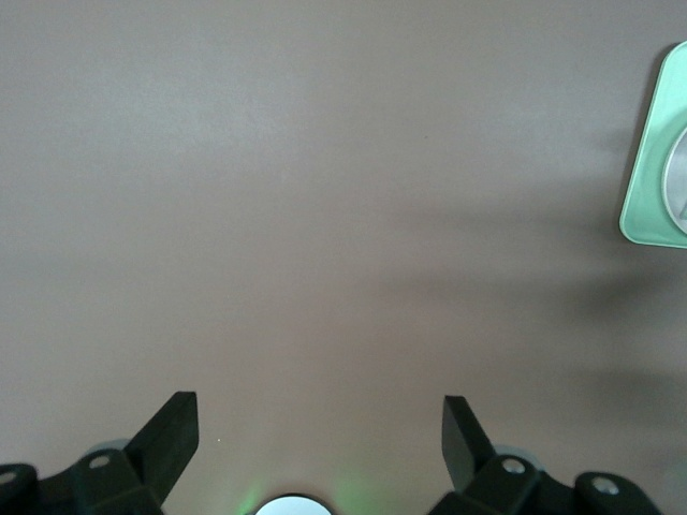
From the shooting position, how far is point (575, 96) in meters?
0.55

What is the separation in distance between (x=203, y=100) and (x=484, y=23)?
37.7 cm

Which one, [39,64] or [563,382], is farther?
[563,382]

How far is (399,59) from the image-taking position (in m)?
0.54

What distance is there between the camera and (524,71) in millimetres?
542

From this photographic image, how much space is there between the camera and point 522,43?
53.5cm

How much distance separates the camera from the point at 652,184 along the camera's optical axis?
57.0 centimetres

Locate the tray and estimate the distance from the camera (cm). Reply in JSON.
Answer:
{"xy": [651, 184], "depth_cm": 57.0}

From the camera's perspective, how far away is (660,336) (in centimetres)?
62.9

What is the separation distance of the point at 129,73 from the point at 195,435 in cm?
54.3

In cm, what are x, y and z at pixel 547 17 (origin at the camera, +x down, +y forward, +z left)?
(-31.3, 52.8, -25.8)

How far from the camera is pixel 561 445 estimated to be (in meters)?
0.67

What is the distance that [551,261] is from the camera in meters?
0.60

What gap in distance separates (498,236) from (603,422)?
0.36 m

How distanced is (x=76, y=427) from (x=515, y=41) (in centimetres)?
85.3

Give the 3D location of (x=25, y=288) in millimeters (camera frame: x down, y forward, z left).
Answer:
(38, 597, 466)

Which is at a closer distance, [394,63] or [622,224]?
[394,63]

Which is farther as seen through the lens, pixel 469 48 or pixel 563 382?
pixel 563 382
